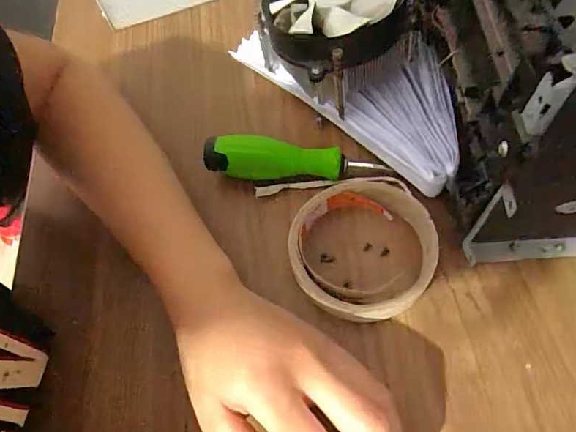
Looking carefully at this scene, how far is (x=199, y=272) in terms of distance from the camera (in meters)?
0.25

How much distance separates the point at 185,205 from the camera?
286 mm

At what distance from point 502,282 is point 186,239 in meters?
0.20

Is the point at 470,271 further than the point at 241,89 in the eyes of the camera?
No

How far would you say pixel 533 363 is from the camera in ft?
0.82

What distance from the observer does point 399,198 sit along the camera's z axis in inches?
10.98

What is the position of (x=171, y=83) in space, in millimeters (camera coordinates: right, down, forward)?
(-104, -118, 381)

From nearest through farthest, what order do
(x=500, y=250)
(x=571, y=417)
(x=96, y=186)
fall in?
(x=571, y=417) → (x=500, y=250) → (x=96, y=186)

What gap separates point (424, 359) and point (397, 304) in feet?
0.12

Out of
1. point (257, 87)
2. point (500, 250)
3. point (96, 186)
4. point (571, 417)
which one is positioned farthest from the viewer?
point (257, 87)

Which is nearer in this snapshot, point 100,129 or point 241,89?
point 100,129

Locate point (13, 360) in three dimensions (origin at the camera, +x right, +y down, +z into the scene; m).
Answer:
(-0.144, 0.076, 0.219)

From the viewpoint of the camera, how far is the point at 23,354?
0.742 feet

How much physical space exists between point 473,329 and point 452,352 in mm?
19

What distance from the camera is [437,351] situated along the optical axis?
25.3 centimetres

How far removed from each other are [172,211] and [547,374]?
0.24m

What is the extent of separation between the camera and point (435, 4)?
271 mm

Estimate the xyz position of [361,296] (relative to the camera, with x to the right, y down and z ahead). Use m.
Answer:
(0.043, 0.047, 0.255)

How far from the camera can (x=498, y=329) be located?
259 millimetres

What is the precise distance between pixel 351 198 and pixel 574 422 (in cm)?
17.1

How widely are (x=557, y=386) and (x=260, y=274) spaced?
0.574 feet

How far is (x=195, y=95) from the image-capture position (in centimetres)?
37.9

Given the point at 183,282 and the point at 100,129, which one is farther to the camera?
the point at 100,129
